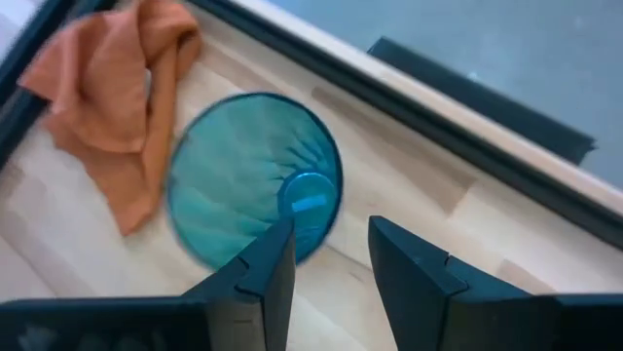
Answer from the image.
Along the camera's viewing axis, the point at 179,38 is 36.4 centimeters out.
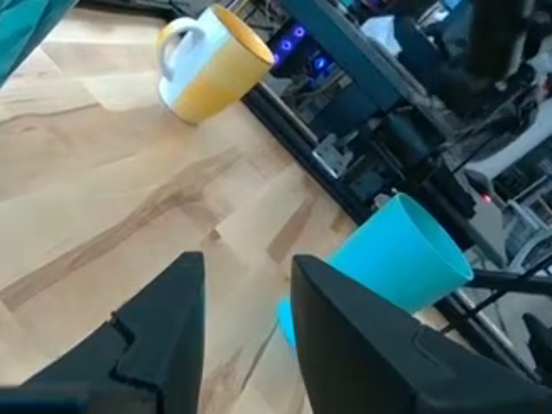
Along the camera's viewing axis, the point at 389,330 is 7.6 centimeters out.
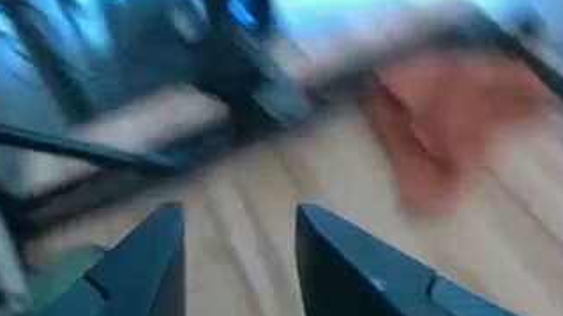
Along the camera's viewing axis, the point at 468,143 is 71.9 centimeters out.
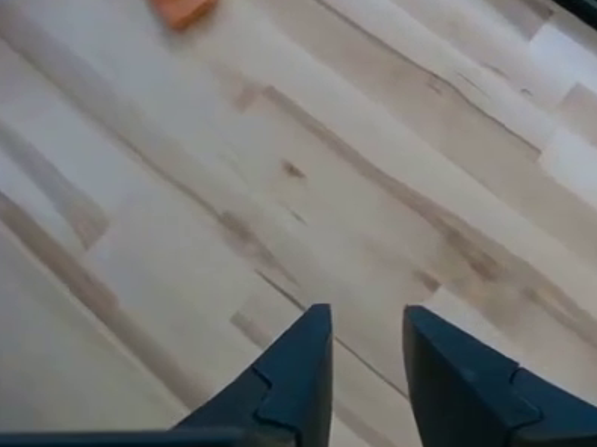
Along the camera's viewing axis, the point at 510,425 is 5.9 centimeters out.
